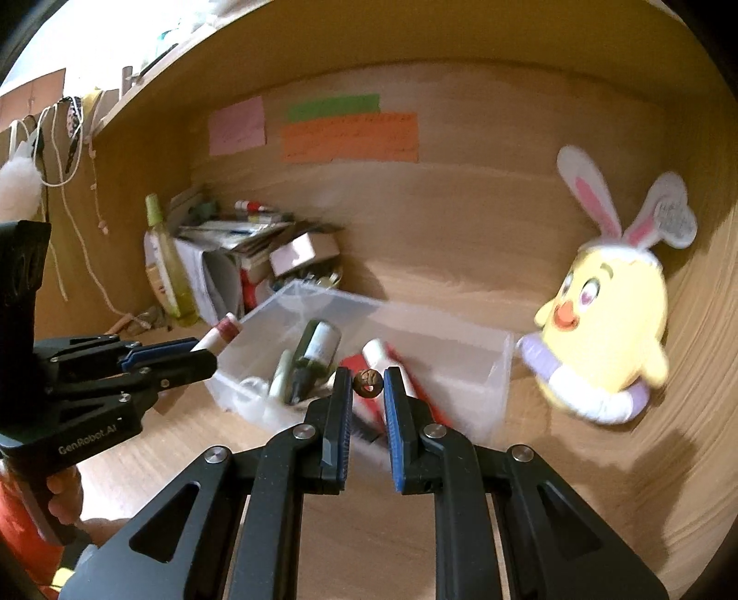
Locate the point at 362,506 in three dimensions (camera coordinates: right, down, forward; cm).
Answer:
(-0.1, 15.9, 18.6)

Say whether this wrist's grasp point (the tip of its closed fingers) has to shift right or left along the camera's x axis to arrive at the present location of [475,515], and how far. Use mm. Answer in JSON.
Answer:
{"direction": "right", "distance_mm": 24}

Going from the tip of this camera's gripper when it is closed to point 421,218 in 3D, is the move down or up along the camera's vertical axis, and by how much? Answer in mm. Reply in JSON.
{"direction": "up", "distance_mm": 148}

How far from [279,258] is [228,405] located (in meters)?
0.205

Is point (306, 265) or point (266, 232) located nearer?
point (266, 232)

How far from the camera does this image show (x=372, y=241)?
391 mm

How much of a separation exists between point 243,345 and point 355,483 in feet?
0.576

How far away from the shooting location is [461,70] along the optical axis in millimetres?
222

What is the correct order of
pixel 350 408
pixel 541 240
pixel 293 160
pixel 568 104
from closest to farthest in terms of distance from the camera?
pixel 350 408 < pixel 568 104 < pixel 541 240 < pixel 293 160

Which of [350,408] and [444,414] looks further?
[444,414]

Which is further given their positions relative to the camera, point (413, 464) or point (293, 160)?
point (293, 160)

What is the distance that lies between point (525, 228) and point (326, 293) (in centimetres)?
24.9

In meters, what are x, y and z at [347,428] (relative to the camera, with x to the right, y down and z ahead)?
(-0.005, 0.038, 0.082)

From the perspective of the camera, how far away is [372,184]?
13.71 inches

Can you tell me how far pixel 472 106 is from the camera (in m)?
0.244

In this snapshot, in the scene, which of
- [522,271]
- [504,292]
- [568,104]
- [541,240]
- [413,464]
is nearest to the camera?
[413,464]

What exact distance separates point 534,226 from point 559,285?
0.084m

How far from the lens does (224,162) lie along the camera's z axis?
1.381 feet

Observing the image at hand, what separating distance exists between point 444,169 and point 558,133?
14.9cm

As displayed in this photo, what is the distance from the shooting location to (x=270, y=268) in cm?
39.9

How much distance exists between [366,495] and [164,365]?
0.178 meters

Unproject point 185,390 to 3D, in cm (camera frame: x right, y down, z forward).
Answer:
(-21.9, 10.3, 29.0)

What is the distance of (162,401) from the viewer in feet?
0.890

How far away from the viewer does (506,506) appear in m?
0.055

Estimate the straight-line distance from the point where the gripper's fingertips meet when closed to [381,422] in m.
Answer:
0.120

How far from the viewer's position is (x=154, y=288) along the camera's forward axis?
0.386 meters

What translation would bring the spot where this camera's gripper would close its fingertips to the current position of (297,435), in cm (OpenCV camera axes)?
(-2.0, 0.1, -5.4)
